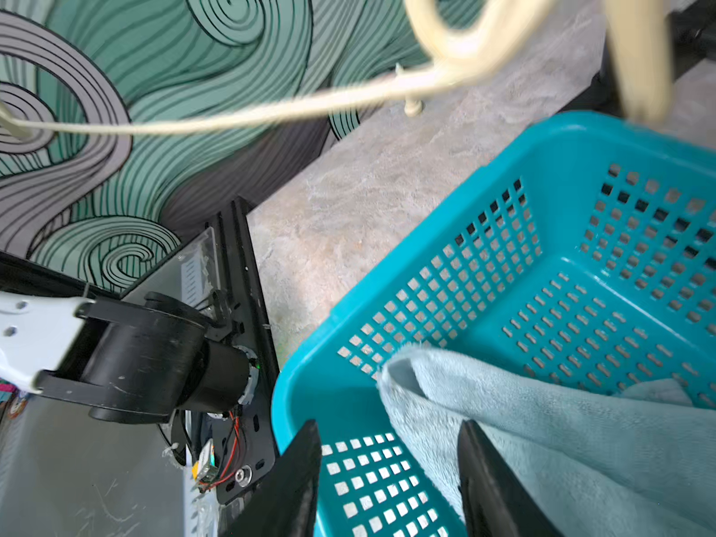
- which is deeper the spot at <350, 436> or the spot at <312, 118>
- The spot at <312, 118>.
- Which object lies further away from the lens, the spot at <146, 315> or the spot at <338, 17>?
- The spot at <338, 17>.
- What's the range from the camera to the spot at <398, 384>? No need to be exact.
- 22 cm.
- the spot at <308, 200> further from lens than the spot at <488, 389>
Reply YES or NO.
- YES.
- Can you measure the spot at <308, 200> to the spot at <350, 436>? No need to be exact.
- 32 cm.
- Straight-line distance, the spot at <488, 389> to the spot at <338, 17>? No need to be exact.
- 47 cm.
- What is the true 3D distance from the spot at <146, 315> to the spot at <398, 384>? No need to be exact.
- 19 cm.
